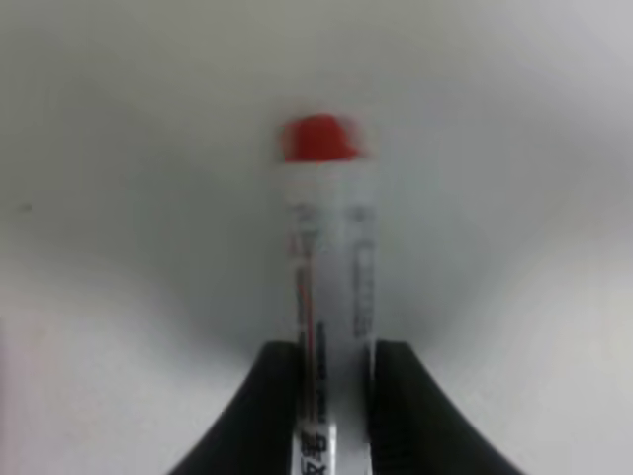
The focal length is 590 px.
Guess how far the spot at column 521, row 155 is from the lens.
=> 11.9 cm
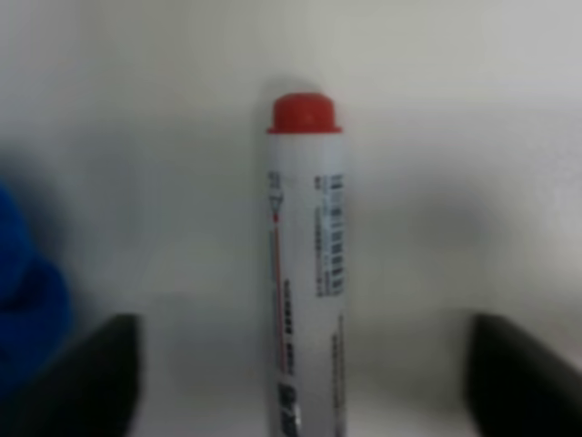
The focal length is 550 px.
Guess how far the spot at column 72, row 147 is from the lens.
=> 13.1 cm
